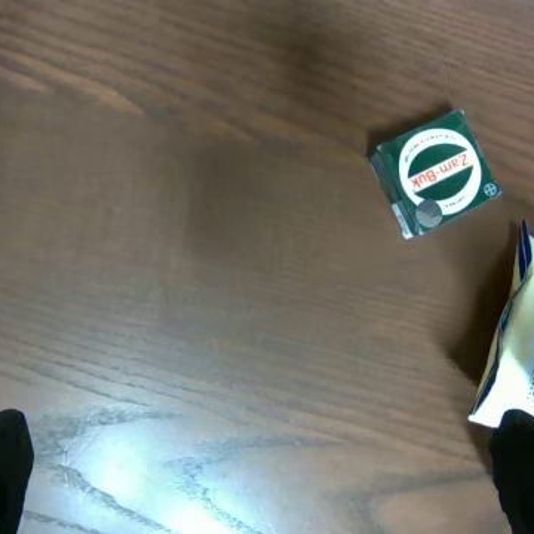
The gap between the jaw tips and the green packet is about 0.256 metres.
